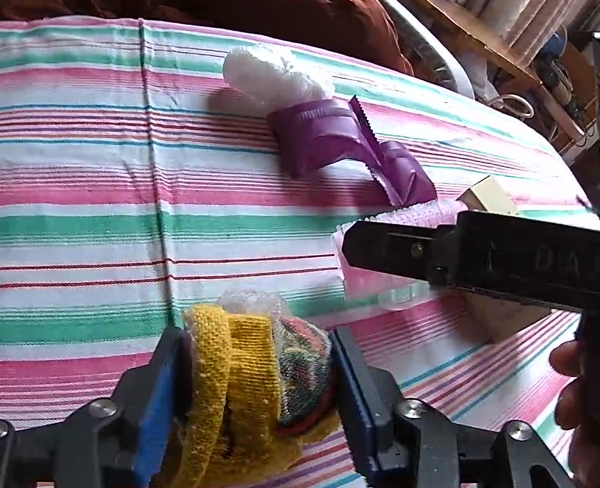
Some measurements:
Of the spot at (22,271) and the spot at (525,226), which has the smaller depth? -> the spot at (525,226)
Of the spot at (258,127) and the spot at (277,484), which has the smaller depth? -> the spot at (277,484)
Of the spot at (217,44) and the spot at (41,421), which has the smaller depth? -> the spot at (41,421)
Roughly how far is the spot at (525,226) from the spot at (277,484) in the actual scene? No need to be exact. -> roughly 12 cm
From this vantage point, how far off is the spot at (237,12)? No need to be exact. -> roughly 42 cm
